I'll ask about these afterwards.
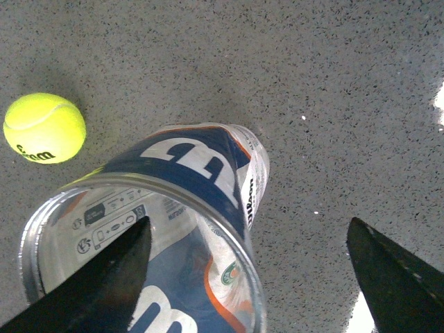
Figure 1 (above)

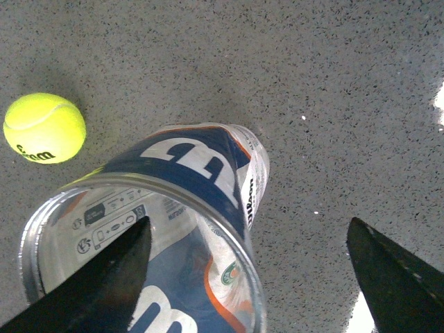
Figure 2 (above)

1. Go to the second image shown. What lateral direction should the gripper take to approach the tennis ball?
left
